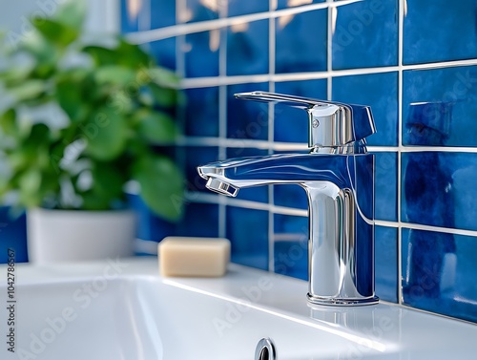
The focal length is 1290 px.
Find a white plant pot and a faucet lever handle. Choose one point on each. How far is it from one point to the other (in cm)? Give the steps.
White plant pot: at (78, 235), depth ≈ 134.9 cm
Faucet lever handle: at (324, 118), depth ≈ 98.0 cm
Offset across the image ≈ 25.6 cm
Depth offset = 134.9 - 98.0 = 36.9 cm
Straight-line distance = sqrt(offset across the image^2 + depth offset^2) = sqrt(25.6^2 + 36.9^2) = 44.9 cm
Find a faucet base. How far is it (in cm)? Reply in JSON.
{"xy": [342, 301], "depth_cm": 100.4}
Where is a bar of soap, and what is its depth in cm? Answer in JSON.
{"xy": [194, 256], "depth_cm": 114.1}
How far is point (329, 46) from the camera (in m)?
1.099
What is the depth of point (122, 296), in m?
1.151
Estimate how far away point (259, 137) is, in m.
1.195
